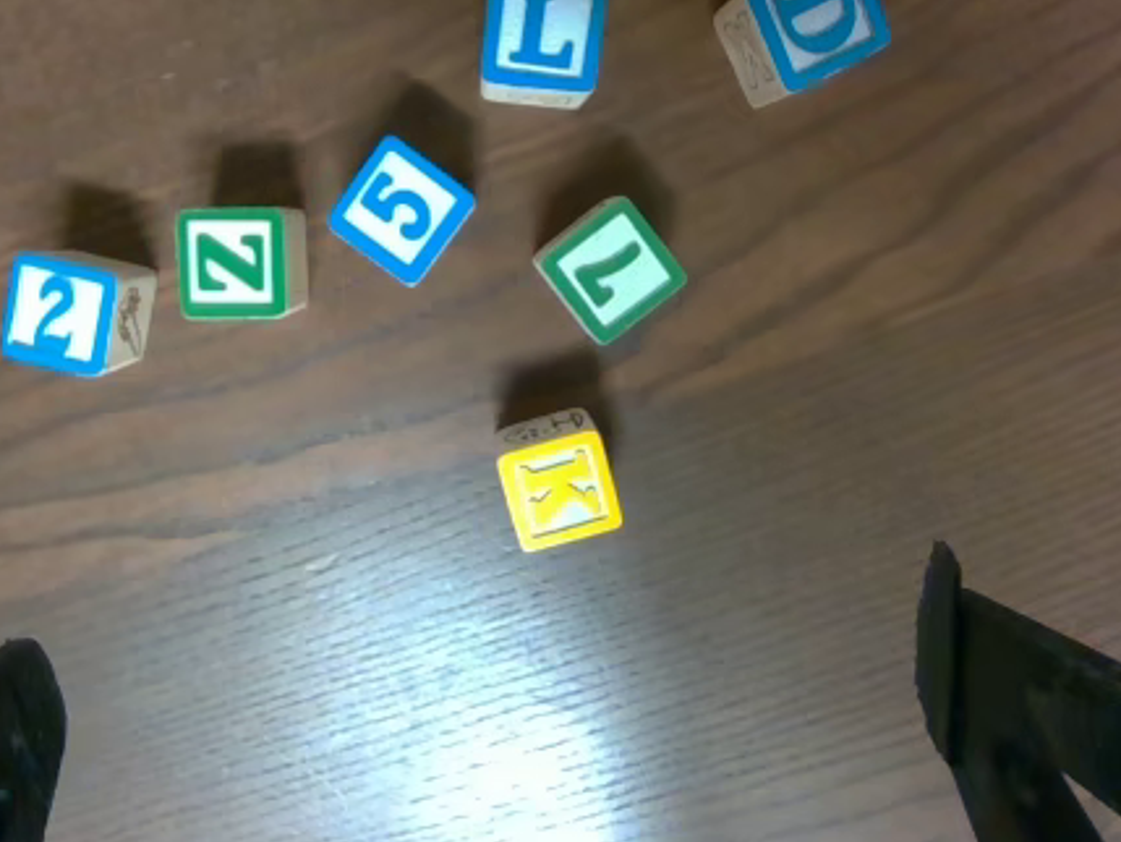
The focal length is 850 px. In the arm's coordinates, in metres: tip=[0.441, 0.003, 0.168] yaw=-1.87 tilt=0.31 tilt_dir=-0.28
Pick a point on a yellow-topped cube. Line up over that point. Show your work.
Yellow-topped cube: pixel (552, 464)
Going straight down, the gripper lands at: (470, 421)
Error right in the image ≈ 0.023 m
Error up in the image ≈ -0.007 m
Image right, in the arm's axes = (cos(yaw), sin(yaw)) = (cos(-1.87), sin(-1.87)) = (-0.295, -0.956)
Image up, in the arm's axes = (-sin(yaw), cos(yaw)) = (0.956, -0.295)
Move = error right × image right + error up × image up = 0.023 × (-0.295, -0.956) + (-0.007) × (0.956, -0.295) = (-0.013, -0.020) m
New position = tip + move = (0.441, 0.003) + (-0.013, -0.020) = (0.428, -0.017) m
Distance to move = √((-0.013)² + (-0.020)²) = 0.024 m
Already lined up (within 0.02 m)? 0.024 ≥ 0.02, so no
